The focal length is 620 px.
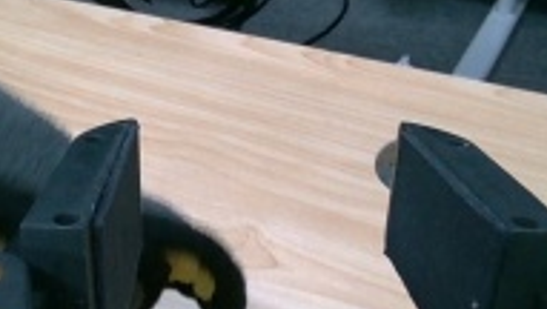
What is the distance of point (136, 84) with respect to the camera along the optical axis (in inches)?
15.93

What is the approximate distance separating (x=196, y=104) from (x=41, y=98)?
10.7cm

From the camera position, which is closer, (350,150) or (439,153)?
(439,153)

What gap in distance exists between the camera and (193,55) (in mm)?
425

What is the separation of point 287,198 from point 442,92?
0.404 ft

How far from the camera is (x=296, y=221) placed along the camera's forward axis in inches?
12.27

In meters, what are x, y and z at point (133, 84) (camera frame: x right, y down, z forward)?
(-0.093, -0.046, 0.405)

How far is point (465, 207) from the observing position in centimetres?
8.4

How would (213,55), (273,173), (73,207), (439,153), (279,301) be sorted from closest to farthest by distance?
(73,207)
(439,153)
(279,301)
(273,173)
(213,55)

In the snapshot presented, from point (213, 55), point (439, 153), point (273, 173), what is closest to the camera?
point (439, 153)

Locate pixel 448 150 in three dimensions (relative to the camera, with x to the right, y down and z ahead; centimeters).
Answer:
(2.6, -0.1, 9.8)

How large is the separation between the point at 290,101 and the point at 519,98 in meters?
0.13

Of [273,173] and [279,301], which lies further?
[273,173]

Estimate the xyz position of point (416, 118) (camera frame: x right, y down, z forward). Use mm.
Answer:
(81, -20, 364)

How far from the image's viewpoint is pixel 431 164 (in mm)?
94

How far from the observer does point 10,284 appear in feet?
0.21

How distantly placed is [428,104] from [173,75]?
162 millimetres

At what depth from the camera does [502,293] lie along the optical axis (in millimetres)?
79

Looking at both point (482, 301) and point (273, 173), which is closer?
point (482, 301)

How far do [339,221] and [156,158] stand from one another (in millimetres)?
111

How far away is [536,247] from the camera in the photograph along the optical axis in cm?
7.6

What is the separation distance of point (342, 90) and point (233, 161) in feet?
0.29

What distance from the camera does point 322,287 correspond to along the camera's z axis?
0.28 metres
